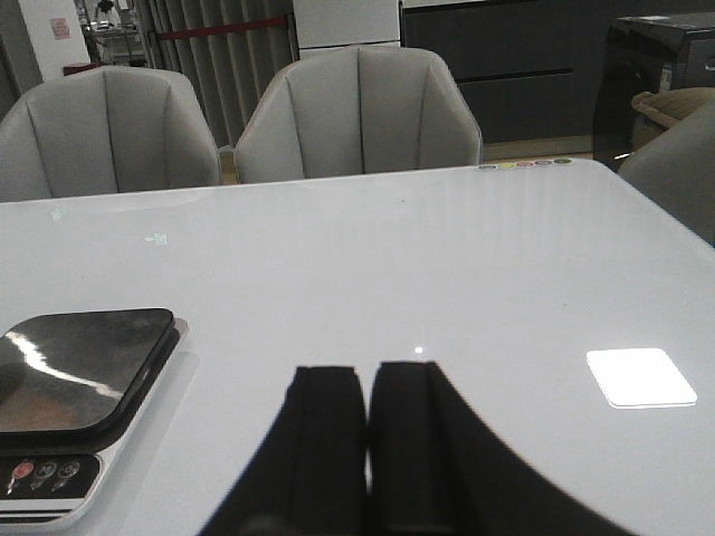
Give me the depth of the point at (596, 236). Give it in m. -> 0.614 m
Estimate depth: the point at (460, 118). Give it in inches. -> 40.9 in
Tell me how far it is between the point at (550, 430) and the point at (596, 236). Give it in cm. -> 32.2 cm
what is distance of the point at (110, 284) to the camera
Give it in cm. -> 61.1 cm
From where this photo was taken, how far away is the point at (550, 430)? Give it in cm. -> 35.7 cm
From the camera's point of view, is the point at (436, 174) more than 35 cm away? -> yes
